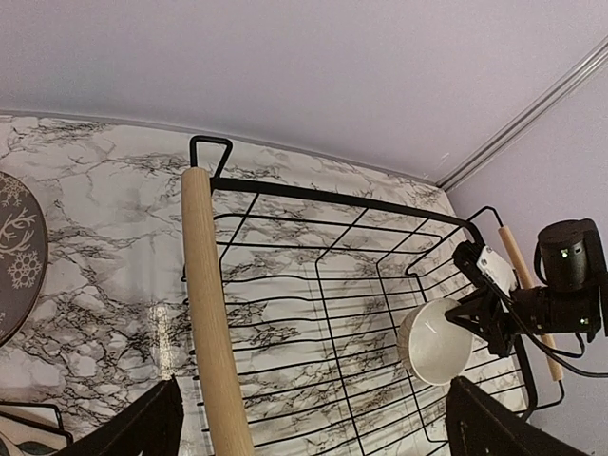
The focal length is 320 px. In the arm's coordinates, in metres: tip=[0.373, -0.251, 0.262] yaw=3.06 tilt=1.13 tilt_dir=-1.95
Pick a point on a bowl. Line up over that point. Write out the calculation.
Bowl: at (433, 347)
Where the gripper would land: (249, 409)
Gap right in the image ≈ 0.312 m
Gap up in the image ≈ 0.093 m
Image right, in the arm's axes = (cos(yaw), sin(yaw)) = (cos(3.06), sin(3.06)) = (-0.997, 0.082)
Image up, in the arm's axes = (-sin(yaw), cos(yaw)) = (-0.082, -0.997)
Move = gap right × image right + gap up × image up = 0.312 × (-0.997, 0.082) + 0.093 × (-0.082, -0.997) = (-0.319, -0.067) m
Goal = tip + move = (0.373, -0.251) + (-0.319, -0.067) = (0.054, -0.318) m
Length of the move = √((-0.319)² + (-0.067)²) = 0.326 m
Lined up before moving (within 0.02 m)? 0.326 ≥ 0.02, so no
